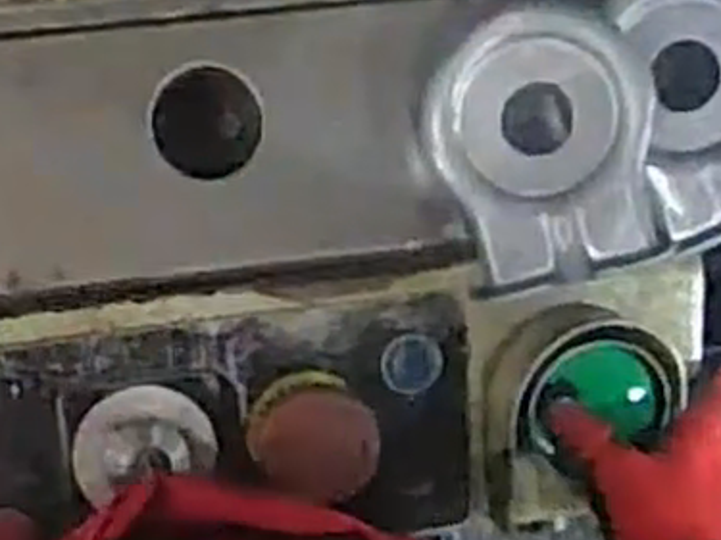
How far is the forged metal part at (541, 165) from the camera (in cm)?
59.7
